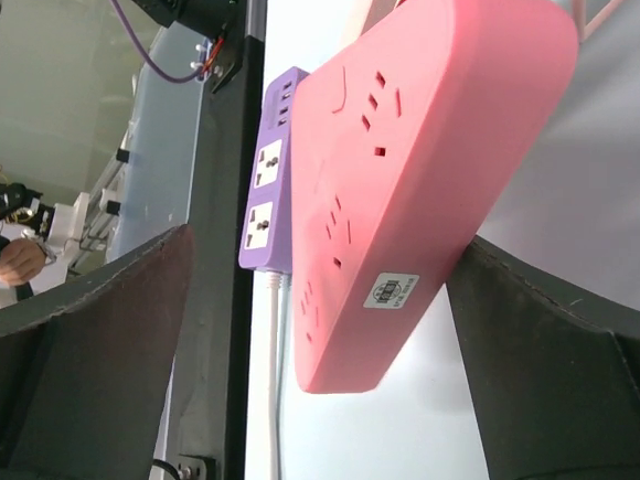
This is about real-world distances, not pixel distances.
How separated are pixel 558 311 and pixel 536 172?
0.131 metres

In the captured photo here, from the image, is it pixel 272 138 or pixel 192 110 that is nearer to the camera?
pixel 272 138

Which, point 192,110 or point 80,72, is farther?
point 80,72

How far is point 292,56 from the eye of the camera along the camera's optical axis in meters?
0.435

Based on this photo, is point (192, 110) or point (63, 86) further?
point (63, 86)

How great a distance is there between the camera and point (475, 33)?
0.084 m

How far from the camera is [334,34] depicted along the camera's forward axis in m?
0.375

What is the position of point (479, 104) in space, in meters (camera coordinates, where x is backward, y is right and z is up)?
(-0.091, 0.034, 0.029)

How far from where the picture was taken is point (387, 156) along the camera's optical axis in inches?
4.25

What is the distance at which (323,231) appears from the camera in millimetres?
147

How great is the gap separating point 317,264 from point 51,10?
6.817 ft

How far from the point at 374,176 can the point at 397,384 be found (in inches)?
5.51

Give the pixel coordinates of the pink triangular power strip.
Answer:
(420, 162)

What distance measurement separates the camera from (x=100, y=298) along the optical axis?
8.8 centimetres

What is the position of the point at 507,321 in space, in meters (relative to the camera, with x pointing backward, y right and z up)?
(-0.097, 0.042, -0.018)

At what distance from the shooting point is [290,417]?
0.282 meters

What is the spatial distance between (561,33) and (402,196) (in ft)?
0.153

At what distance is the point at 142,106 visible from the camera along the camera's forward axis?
1.150 m
